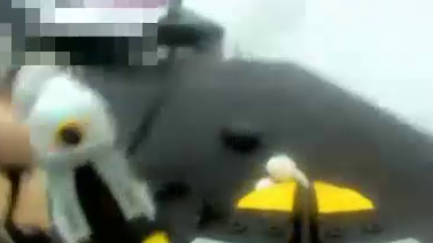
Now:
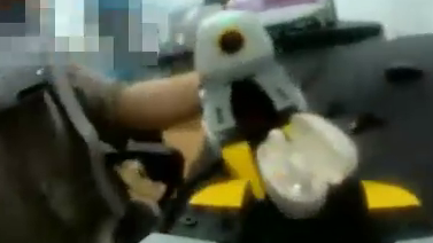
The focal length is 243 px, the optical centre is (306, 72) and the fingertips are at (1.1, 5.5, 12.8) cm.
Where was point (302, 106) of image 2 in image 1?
[152, 214]
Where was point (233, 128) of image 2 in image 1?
[90, 238]
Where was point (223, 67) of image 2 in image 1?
[64, 155]
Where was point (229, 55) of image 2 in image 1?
[70, 145]
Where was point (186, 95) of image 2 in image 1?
[21, 142]
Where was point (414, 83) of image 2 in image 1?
[250, 153]
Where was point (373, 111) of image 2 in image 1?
[213, 197]
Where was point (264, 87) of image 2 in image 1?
[106, 179]
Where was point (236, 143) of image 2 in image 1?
out of view
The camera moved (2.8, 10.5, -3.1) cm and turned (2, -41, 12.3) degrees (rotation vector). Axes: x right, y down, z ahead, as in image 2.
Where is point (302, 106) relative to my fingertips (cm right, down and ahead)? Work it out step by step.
In image 1: (152, 214)
Lens distortion: too large to triangulate
Depth by eye: about 20.9 cm
Right of the camera = (x - centre x) * depth / focal length = (302 - 306) * 20.9 / 243 = -0.3 cm
Down from the camera = (y - centre y) * depth / focal length = (106 - 72) * 20.9 / 243 = 2.9 cm
Offset = (right, down, depth) - fingertips = (-0.3, 2.9, 20.9) - (1.1, 5.5, 12.8) = (-1.4, -2.6, 8.1) cm
Between the fingers? no
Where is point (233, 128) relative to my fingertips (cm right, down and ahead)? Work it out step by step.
In image 1: (90, 238)
Lens distortion: too large to triangulate
Depth by eye: about 18.7 cm
Right of the camera: about -5.9 cm
Down from the camera: about 4.6 cm
Offset = (right, down, depth) - fingertips = (-5.9, 4.6, 18.7) - (1.1, 5.5, 12.8) = (-7.0, -0.9, 5.9) cm
Between the fingers? no
